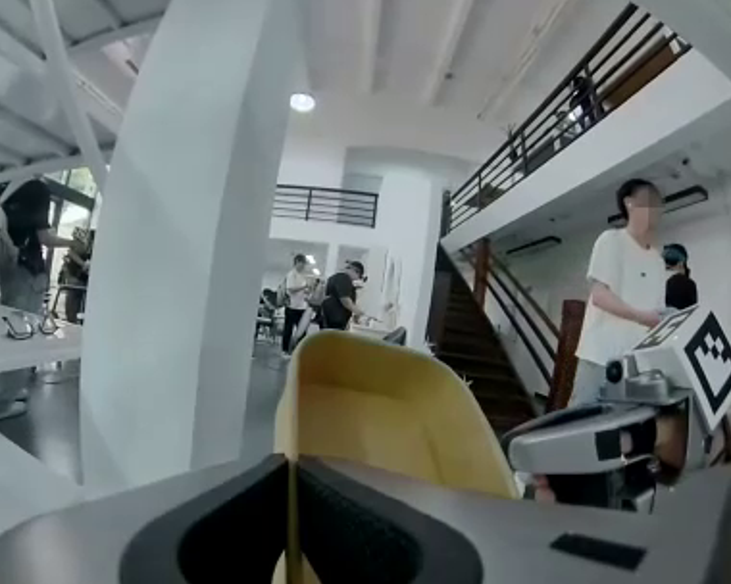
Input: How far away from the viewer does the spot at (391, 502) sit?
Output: The distance from the camera to the spot at (391, 502) is 7.0 centimeters.
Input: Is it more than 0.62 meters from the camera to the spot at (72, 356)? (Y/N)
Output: N
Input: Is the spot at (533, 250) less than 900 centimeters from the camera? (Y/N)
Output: Y
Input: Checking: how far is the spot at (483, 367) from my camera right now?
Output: The camera sees the spot at (483, 367) at a depth of 294.5 centimeters.
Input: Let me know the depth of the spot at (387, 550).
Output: Along the camera's viewing axis, the spot at (387, 550) is 6.0 centimeters out.
